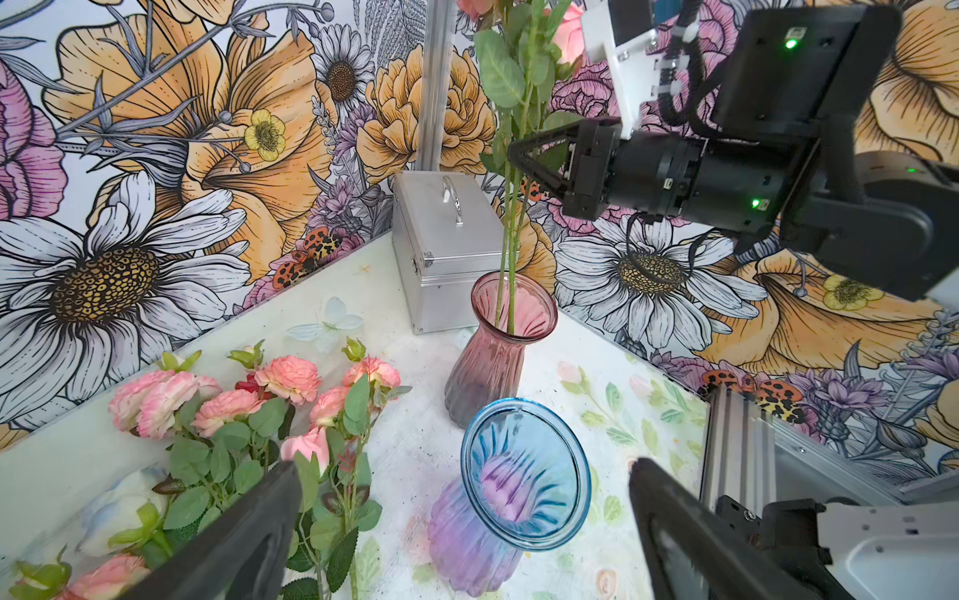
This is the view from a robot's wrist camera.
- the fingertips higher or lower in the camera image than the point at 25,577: higher
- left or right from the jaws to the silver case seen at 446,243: left
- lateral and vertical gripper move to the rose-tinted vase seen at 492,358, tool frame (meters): right 0.027; down 0.160
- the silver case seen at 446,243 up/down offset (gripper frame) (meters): down 0.084
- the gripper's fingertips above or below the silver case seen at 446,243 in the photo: below
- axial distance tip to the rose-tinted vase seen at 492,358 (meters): 0.261
